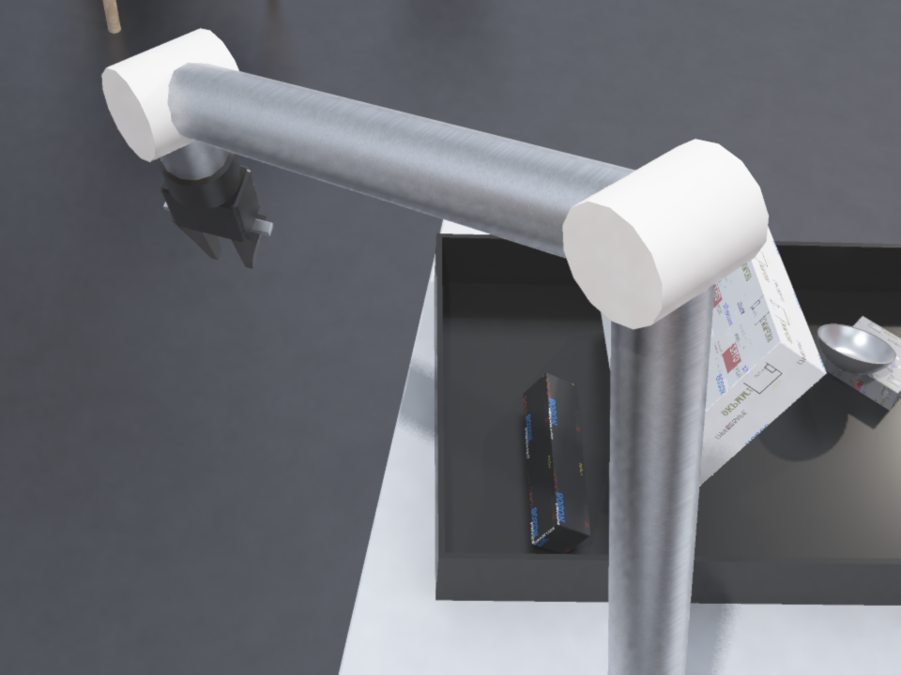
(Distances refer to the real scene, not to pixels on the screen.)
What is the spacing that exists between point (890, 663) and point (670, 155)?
743 millimetres

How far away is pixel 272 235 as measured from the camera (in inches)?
100.74

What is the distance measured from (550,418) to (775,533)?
24.3 cm

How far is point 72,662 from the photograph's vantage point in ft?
6.422

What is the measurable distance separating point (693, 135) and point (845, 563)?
1793mm

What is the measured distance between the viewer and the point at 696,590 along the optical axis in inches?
46.38

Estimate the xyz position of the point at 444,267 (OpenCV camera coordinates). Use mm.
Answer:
(-7, -77, 1421)

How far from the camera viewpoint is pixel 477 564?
1.139 metres

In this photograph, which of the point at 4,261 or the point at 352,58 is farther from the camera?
the point at 352,58

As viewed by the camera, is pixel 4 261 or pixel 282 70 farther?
pixel 282 70

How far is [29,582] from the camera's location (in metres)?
2.041

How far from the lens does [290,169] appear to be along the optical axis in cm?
76.0

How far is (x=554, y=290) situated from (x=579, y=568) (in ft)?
1.283

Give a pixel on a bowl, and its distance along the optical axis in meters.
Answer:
(854, 349), 1.359 meters

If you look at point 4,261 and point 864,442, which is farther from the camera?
point 4,261

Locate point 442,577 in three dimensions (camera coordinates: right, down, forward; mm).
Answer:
(-7, 215, 1156)

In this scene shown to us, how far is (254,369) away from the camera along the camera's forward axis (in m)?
2.338

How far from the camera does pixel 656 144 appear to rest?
278.6 cm
